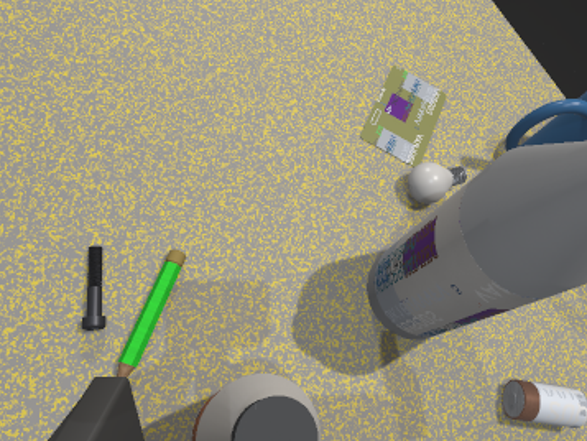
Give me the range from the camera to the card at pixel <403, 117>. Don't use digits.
forty centimetres
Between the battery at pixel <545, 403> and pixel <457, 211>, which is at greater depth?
the battery at pixel <545, 403>
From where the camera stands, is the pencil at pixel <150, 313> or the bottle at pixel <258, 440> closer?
the bottle
